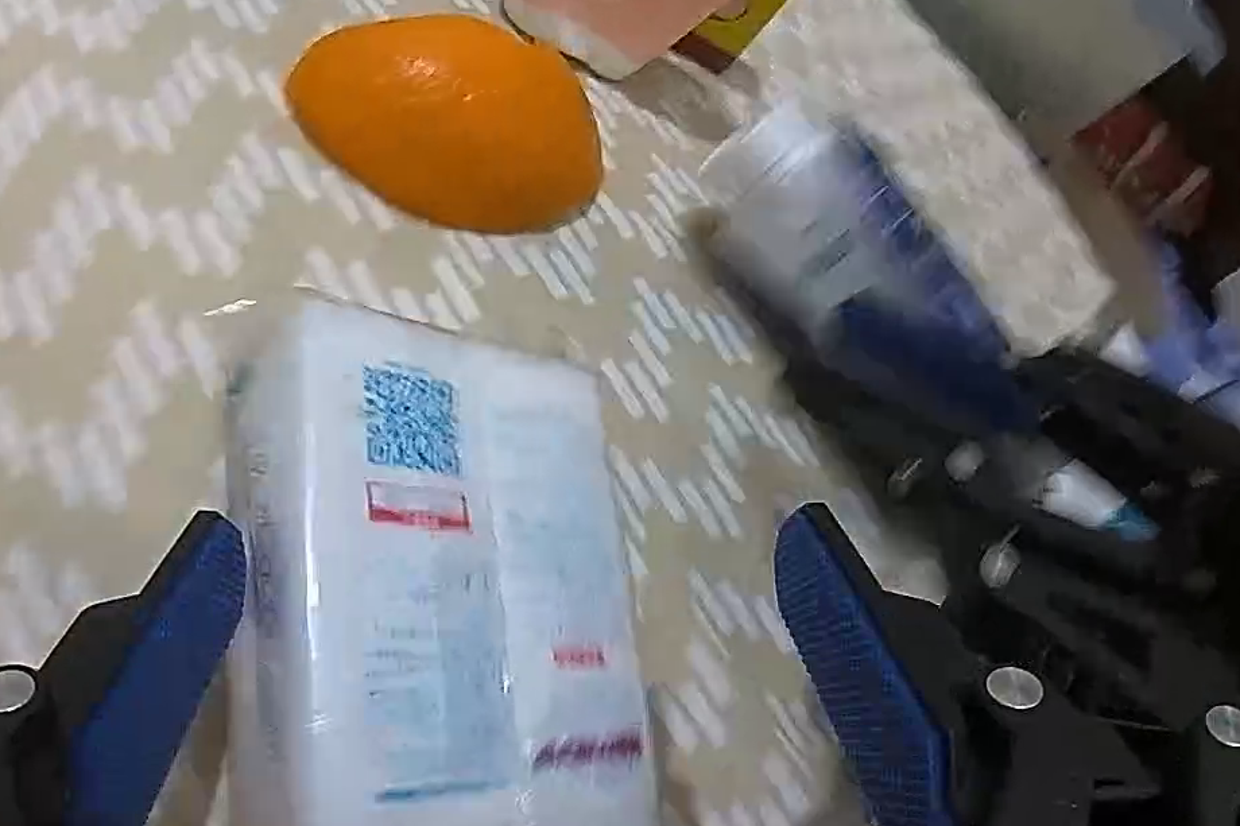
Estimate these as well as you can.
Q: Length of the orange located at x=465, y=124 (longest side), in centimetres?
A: 8.5 centimetres, roughly.
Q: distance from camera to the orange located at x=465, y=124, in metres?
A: Close to 0.195 metres.
